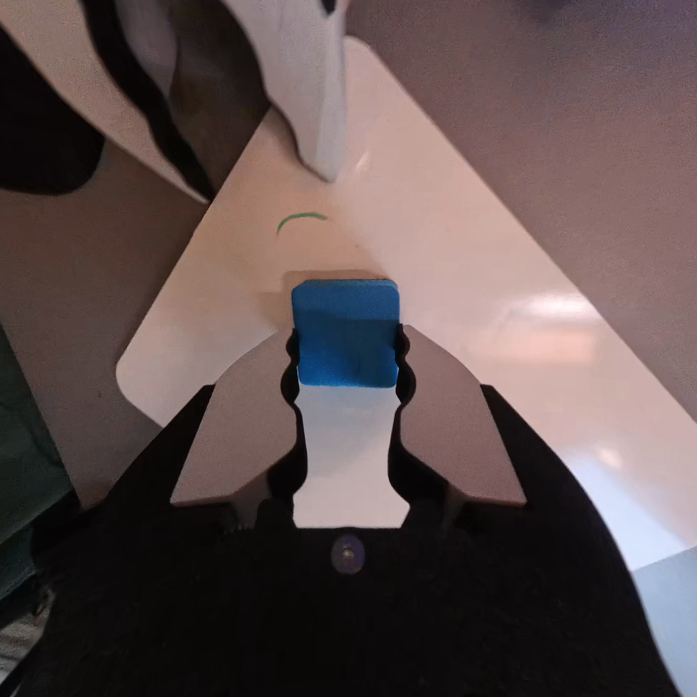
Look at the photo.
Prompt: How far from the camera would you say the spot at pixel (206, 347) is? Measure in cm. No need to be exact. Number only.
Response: 18

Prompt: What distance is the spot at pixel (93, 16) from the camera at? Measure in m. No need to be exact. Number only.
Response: 0.08

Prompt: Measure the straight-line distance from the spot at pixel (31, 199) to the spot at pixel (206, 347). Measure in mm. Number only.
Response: 120

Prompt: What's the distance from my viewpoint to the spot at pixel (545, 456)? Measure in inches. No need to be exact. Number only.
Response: 3

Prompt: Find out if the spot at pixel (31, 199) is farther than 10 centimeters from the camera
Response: yep

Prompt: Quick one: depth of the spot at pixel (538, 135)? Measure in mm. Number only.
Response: 118

